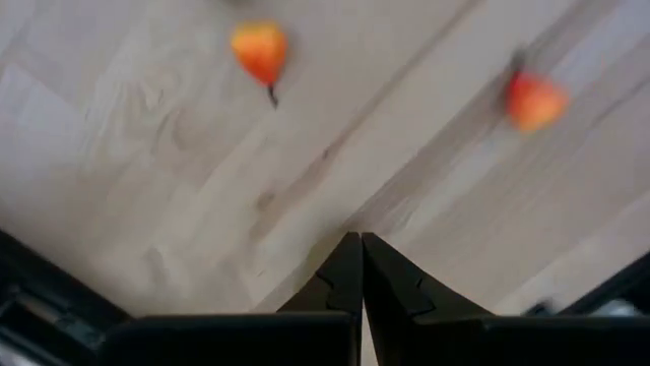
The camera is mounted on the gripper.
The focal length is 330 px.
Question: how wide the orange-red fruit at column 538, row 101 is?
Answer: approximately 0.032 metres

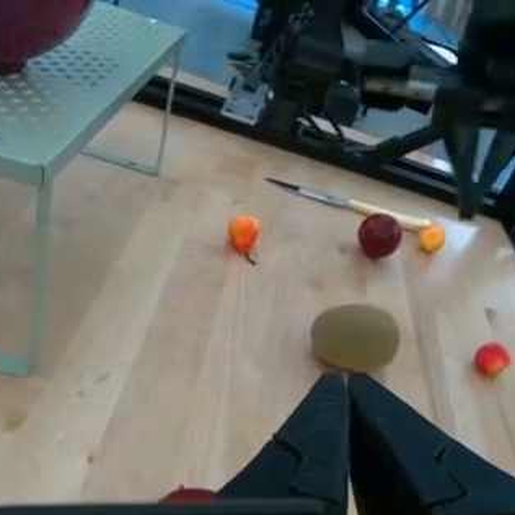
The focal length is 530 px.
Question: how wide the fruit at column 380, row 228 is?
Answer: approximately 0.047 metres

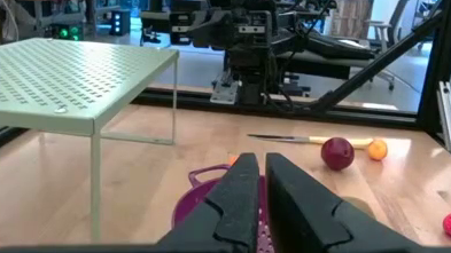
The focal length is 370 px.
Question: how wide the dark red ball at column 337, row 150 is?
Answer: approximately 0.046 metres

